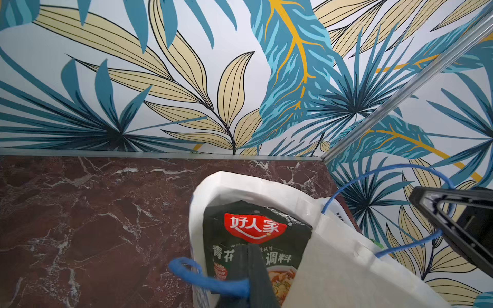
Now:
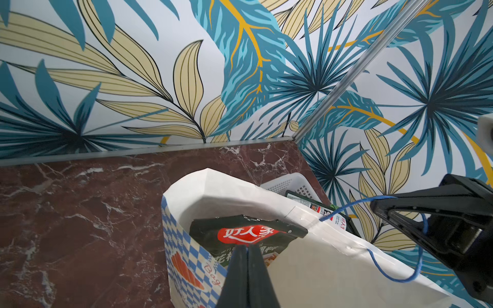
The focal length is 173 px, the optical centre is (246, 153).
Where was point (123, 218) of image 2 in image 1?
[152, 223]
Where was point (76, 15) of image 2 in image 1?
[145, 19]
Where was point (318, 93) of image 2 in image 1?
[356, 115]
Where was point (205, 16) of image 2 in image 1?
[261, 28]
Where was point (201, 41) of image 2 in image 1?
[252, 52]
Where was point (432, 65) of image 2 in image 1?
out of view
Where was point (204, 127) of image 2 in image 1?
[236, 138]
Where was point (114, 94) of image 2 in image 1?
[161, 97]
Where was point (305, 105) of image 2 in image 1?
[341, 126]
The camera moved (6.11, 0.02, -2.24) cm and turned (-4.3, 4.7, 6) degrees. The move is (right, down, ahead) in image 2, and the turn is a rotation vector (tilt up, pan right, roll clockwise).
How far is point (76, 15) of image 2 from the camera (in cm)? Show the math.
Match in image 1: (145, 19)
Lens distortion: small, but non-square pixels can throw off triangulation
Depth ≈ 27.9 cm
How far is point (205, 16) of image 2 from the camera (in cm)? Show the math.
Match in image 1: (261, 28)
Lens distortion: small, but non-square pixels can throw off triangulation
Depth ≈ 35.6 cm
